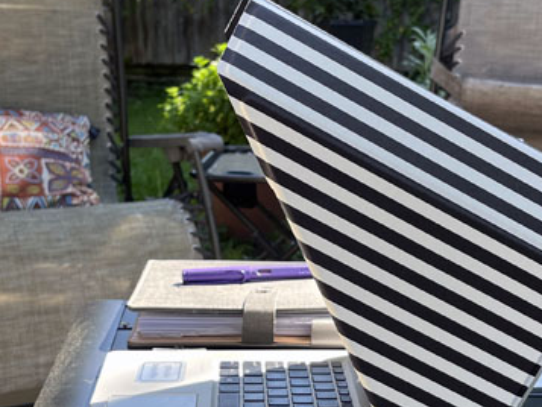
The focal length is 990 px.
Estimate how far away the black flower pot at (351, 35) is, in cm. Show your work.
Edge pixels: (320, 26), (375, 26)
True span across the view ≈ 26.8 cm
Apparent span = 375 − 320 = 55 px
Distance from the camera = focal length × true span ÷ apparent span = 990 × 26.8 ÷ 55 = 482.4 cm
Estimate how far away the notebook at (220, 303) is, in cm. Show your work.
Edge pixels: (126, 305), (325, 305)
True span across the view ≈ 23.1 cm
Apparent span = 325 − 126 = 199 px
Distance from the camera = focal length × true span ÷ apparent span = 990 × 23.1 ÷ 199 = 114.9 cm
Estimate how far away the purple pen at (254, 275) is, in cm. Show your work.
Edge pixels: (181, 276), (310, 271)
True span across the view ≈ 16.8 cm
Apparent span = √((310 − 181)² + (276 − 271)²) = 129 px
Distance from the camera = focal length × true span ÷ apparent span = 990 × 16.8 ÷ 129 = 128.9 cm
